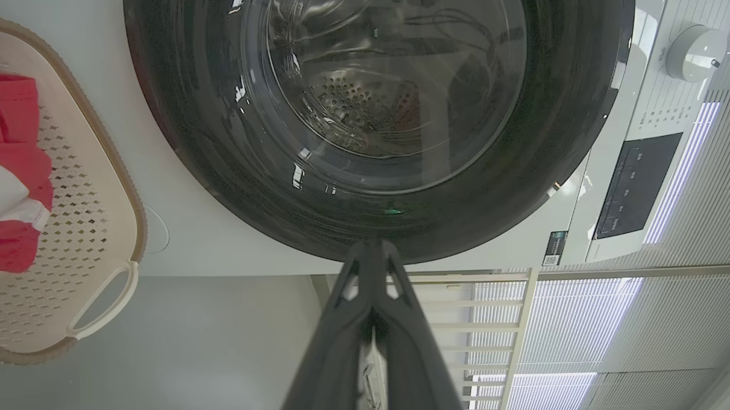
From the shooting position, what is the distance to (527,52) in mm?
325

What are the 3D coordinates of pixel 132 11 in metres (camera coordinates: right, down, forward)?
(-0.210, -0.176, 0.316)

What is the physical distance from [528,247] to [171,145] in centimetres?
46.2

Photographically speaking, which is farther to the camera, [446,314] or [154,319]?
[446,314]

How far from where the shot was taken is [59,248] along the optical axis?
42.7cm

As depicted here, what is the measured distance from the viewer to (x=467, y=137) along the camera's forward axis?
0.390 meters

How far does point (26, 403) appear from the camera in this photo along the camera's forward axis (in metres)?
0.425

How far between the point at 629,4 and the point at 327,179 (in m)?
0.344

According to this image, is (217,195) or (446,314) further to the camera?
(446,314)

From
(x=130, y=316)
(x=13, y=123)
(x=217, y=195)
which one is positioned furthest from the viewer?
(x=130, y=316)

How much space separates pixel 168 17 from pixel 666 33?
1.546 ft

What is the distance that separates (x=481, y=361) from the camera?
1597 mm

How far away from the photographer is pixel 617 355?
1701 mm

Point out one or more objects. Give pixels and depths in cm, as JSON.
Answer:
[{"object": "door", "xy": [376, 87], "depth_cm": 40.2}]

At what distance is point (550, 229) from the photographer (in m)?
0.459

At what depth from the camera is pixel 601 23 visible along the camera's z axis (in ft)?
0.923

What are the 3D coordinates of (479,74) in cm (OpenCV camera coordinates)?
(11.9, -13.6, 35.8)

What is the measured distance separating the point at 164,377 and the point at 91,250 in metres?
0.367
